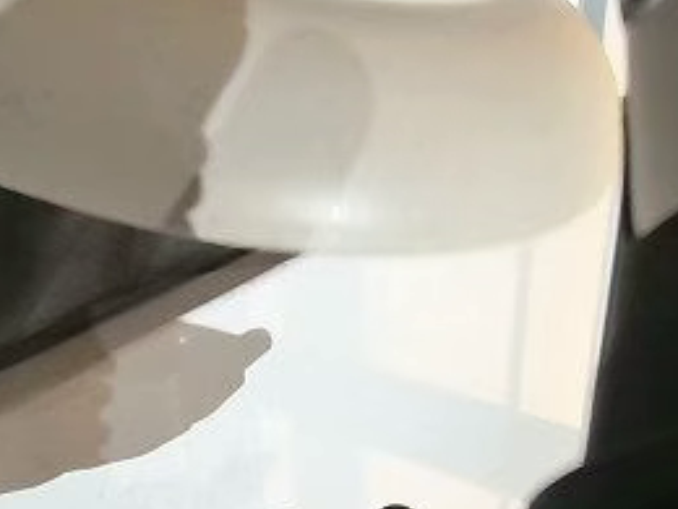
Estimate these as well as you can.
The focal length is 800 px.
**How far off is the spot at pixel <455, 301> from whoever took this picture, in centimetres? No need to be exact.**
~38 centimetres.

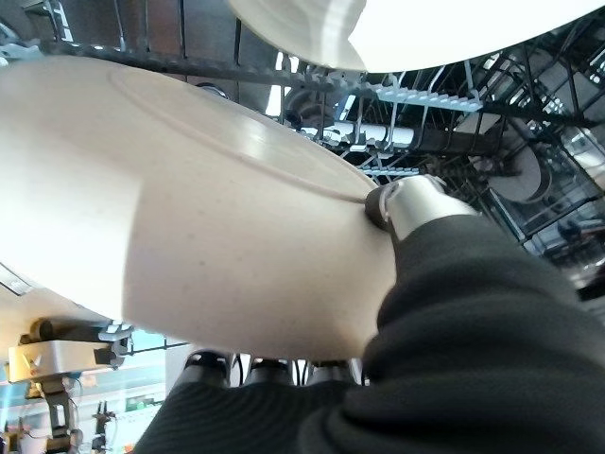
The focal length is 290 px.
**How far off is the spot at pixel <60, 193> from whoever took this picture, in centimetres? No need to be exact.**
~7 centimetres.

